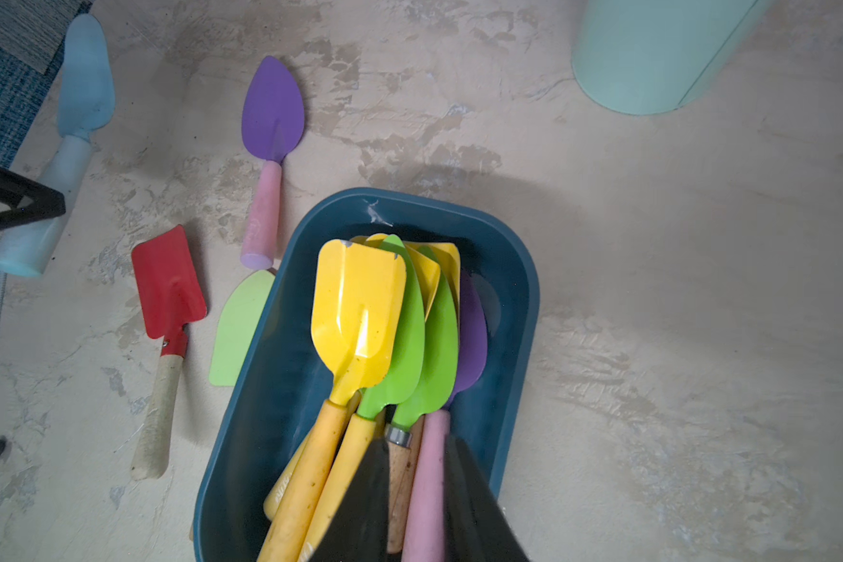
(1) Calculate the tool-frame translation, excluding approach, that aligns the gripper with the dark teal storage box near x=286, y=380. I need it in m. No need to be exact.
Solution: 0.10 m to the left, then 0.09 m down.
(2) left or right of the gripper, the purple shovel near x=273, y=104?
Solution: Left.
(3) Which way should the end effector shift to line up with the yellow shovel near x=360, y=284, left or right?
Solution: Left.
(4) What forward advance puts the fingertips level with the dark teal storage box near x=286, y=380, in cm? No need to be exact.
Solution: 12 cm.
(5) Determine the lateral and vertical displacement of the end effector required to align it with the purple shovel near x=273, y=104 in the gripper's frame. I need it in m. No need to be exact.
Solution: 0.15 m to the left, then 0.08 m up.
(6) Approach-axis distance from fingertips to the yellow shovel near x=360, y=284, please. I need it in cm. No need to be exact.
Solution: 13 cm.
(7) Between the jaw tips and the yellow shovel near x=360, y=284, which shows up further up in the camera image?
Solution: The yellow shovel near x=360, y=284.
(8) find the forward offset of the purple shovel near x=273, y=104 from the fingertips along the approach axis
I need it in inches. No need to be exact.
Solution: 12 in.
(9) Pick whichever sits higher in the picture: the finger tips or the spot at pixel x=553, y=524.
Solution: The finger tips.
